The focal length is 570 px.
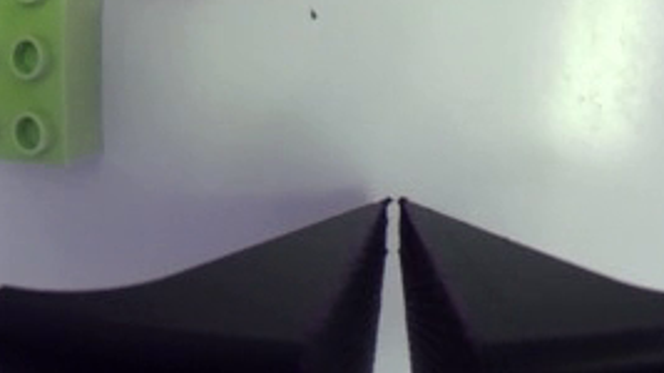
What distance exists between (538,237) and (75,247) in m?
0.117

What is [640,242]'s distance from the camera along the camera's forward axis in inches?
5.17

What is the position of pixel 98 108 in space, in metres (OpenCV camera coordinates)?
(-0.056, -0.016, 0.127)

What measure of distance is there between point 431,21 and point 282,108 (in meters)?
0.039

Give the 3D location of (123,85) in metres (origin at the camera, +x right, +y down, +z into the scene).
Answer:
(-0.050, -0.022, 0.128)

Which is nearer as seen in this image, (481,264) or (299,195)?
(481,264)

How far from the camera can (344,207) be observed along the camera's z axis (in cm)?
13.2

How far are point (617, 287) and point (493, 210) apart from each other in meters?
0.061

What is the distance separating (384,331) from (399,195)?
0.117 feet

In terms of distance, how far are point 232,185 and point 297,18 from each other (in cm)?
4.1

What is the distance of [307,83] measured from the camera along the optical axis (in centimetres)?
12.5

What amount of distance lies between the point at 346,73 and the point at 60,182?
3.08 inches

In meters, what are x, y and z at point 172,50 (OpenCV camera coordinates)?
(-0.037, -0.030, 0.125)

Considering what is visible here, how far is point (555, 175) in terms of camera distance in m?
0.128

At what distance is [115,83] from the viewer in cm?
12.8

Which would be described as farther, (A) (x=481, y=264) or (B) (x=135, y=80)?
(B) (x=135, y=80)

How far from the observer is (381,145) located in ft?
0.420

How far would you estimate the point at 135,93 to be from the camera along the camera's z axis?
0.128m

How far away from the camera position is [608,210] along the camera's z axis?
129 millimetres

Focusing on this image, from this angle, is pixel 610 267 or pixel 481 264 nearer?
pixel 481 264

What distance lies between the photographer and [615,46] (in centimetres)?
12.0
